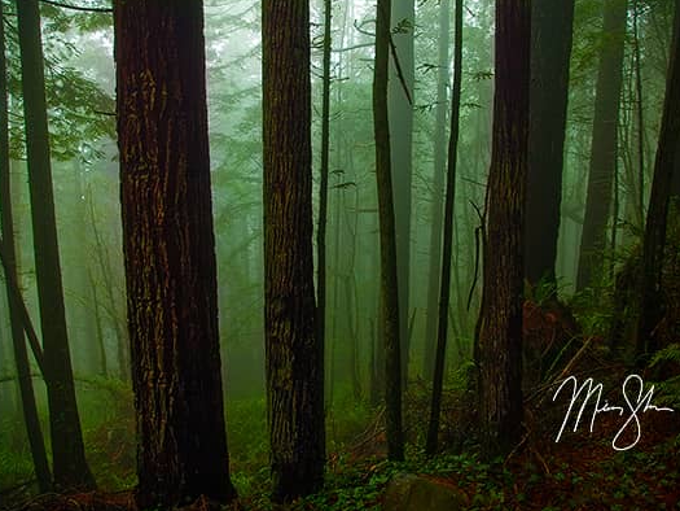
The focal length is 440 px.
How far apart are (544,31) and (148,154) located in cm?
504

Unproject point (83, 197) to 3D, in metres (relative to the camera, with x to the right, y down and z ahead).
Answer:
(-12.74, -2.87, 22.38)

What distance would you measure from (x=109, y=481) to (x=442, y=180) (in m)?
13.8

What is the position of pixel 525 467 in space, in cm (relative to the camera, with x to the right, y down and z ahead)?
(155, 177, 367)

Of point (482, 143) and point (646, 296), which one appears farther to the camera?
point (482, 143)

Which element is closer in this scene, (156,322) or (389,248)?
(156,322)

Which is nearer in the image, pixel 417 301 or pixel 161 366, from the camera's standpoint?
pixel 161 366

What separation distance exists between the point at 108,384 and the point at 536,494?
46.2 feet

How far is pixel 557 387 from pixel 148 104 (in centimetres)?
463

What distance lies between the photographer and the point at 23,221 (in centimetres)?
2289

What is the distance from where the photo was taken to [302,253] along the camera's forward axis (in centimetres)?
396

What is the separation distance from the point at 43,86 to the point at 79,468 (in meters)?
6.17

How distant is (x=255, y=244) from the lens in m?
29.0

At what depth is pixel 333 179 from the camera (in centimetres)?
2045

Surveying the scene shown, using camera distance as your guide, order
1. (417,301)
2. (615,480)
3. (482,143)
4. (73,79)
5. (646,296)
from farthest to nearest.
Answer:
(417,301) > (482,143) > (73,79) > (646,296) > (615,480)

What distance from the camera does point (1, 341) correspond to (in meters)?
23.0

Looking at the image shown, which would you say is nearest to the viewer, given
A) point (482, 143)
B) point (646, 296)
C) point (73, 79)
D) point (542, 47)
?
point (646, 296)

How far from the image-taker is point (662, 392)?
3846 mm

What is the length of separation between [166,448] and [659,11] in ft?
43.9

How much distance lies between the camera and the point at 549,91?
5587mm

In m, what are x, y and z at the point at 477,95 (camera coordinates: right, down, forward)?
(5.68, -6.62, 18.27)

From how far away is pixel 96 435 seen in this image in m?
13.0

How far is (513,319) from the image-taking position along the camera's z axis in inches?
150
